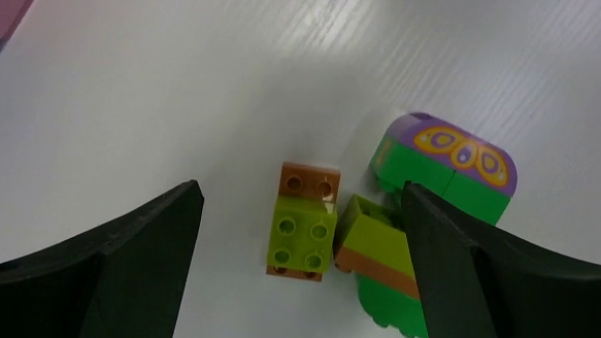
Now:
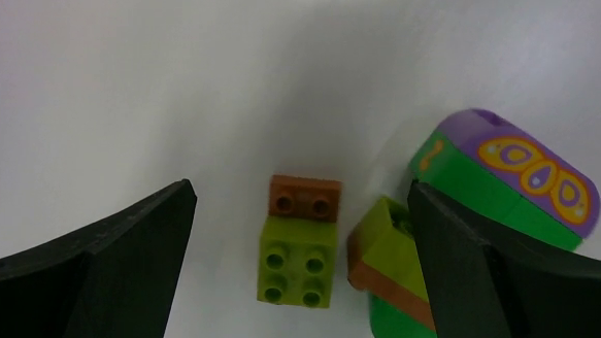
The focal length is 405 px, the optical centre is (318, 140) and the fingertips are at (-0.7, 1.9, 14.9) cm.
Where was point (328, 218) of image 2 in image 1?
[330, 200]
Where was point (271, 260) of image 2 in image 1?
[283, 231]
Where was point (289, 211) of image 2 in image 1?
[298, 190]
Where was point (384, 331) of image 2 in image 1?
[371, 303]
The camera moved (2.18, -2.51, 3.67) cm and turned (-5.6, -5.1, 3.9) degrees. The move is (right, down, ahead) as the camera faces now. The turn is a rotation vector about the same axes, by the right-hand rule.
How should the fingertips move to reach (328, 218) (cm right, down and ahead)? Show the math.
In image 1: (330, 200)
Lens distortion: small
Without the rotation = (330, 200) rotated by (5.6, 5.1, -3.9) degrees = (369, 158)
Parallax in y = 158 - 218 = -60 px
Pixels from centre = 158 - 140 = 18 px
Depth = (focal length × move down - pixels from centre × move ahead) / parallax = (405 × (-2.51) - 18 × 3.67) / (-60) = (-1016.55 - 66.06) / (-60) = -1082.61 / (-60) = 18.0 cm
Right of the camera = (x - centre x) × depth / focal length = (328 - 318) × 18.0 / 405 = 0.4 cm
Down from the camera = (y - centre y) × depth / focal length = (218 - 140) × 18.0 / 405 = 3.5 cm
From the fingertips = (right, down, depth) - fingertips = (0.4, 3.5, 18.0) - (-0.7, 1.9, 14.9) = (1.1, 1.6, 3.1) cm
Between the fingers? no
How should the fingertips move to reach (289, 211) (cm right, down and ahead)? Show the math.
In image 1: (298, 190)
Lens distortion: small
Without the rotation = (298, 190) rotated by (5.6, 5.1, -3.9) degrees = (336, 150)
Parallax in y = 150 - 211 = -61 px
Pixels from centre = 150 - 140 = 10 px
Depth = (focal length × move down - pixels from centre × move ahead) / parallax = (405 × (-2.51) - 10 × 3.67) / (-61) = (-1016.55 - 36.7) / (-61) = -1053.25 / (-61) = 17.3 cm
Right of the camera = (x - centre x) × depth / focal length = (289 - 318) × 17.3 / 405 = -1.2 cm
Down from the camera = (y - centre y) × depth / focal length = (211 - 140) × 17.3 / 405 = 3.0 cm
From the fingertips = (right, down, depth) - fingertips = (-1.2, 3.0, 17.3) - (-0.7, 1.9, 14.9) = (-0.5, 1.1, 2.4) cm
Between the fingers? no
